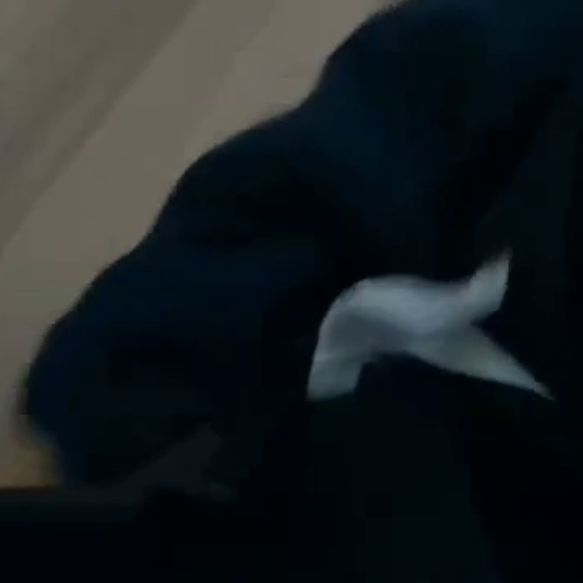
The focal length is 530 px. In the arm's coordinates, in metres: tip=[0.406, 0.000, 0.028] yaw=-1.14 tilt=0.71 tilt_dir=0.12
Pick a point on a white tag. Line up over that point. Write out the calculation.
White tag: pixel (405, 316)
Spot straight below the gripper: (392, 388)
Gap right in the image ≈ -0.001 m
Gap up in the image ≈ 0.013 m
Image right, in the arm's axes = (cos(yaw), sin(yaw)) = (cos(-1.14), sin(-1.14)) = (0.418, -0.909)
Image up, in the arm's axes = (-sin(yaw), cos(yaw)) = (0.909, 0.418)
Move = gap right × image right + gap up × image up = -0.001 × (0.418, -0.909) + 0.013 × (0.909, 0.418) = (0.011, 0.006) m
New position = tip + move = (0.406, 0.000) + (0.011, 0.006) = (0.417, 0.006) m
Distance to move = √(0.011² + 0.006²) = 0.013 m
Lined up before the move (within 0.02 m)? 0.013 < 0.02, so yes
